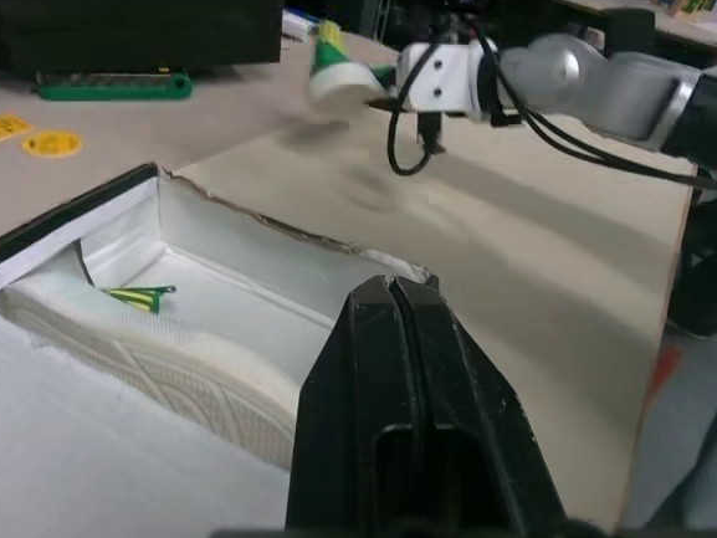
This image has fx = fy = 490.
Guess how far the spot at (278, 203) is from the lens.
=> 15.0 in.
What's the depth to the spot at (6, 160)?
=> 14.2 in.
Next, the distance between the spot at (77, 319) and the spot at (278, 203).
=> 8.4 in.
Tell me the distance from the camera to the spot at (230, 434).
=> 7.0 in.
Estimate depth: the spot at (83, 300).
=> 7.6 in.
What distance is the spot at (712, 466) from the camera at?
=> 19.3 in.
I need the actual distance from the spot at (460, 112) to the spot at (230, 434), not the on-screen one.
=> 11.7 in.
